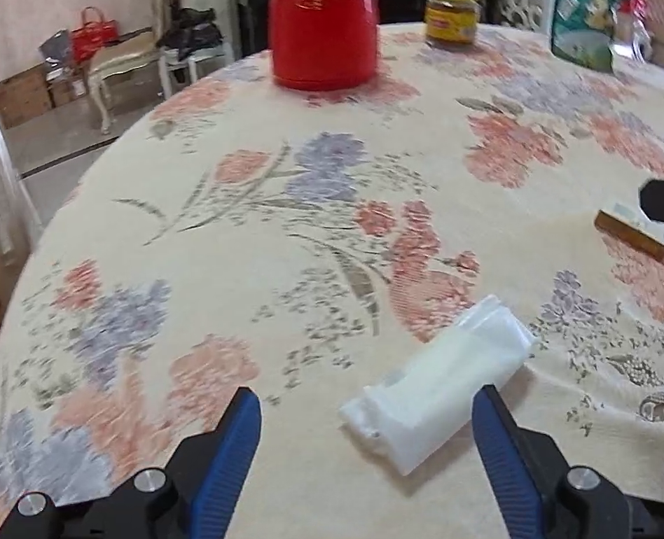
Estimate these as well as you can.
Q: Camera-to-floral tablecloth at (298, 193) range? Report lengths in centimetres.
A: approximately 33.3 centimeters
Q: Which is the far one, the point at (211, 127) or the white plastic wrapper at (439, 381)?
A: the point at (211, 127)
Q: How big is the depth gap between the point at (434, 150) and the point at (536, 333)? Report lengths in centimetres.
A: approximately 15.1 centimeters
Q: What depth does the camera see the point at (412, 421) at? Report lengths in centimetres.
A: approximately 16.8 centimeters
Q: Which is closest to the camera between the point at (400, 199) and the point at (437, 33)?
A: the point at (400, 199)
